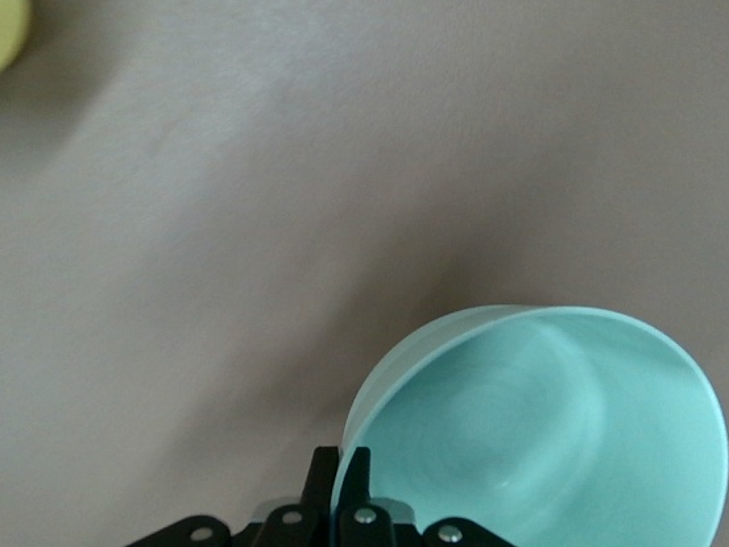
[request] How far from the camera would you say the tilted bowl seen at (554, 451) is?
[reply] 20 cm
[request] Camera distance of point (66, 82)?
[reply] 16 cm
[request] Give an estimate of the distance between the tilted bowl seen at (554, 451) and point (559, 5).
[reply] 16 cm
